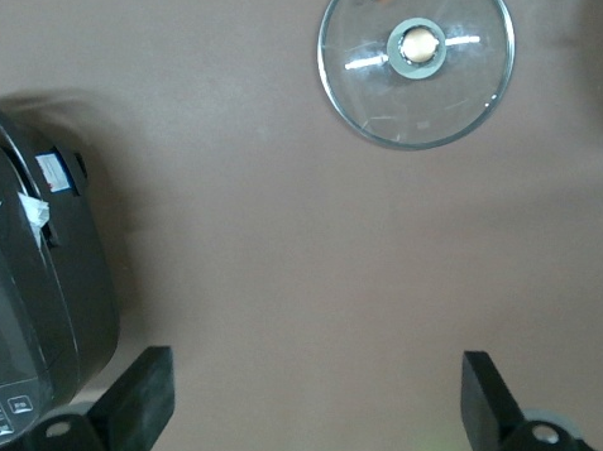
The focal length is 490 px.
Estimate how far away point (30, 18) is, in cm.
61.5
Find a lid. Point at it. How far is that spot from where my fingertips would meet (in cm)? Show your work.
Where the fingertips would meet: pixel (318, 377), depth ≈ 16.4 cm
Lid: pixel (416, 42), depth ≈ 55.2 cm
Ahead = object depth − fingertip depth = 55.2 − 16.4 = 38.8 cm
Right of the fingertips ≈ 8.6 cm
Down from the fingertips ≈ -23.2 cm
Total distance = √(ahead² + right² + down²) = √(38.8² + 8.6² + (-23.2)²) = 46.0 cm
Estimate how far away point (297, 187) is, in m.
0.640
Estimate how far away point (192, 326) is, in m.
0.674
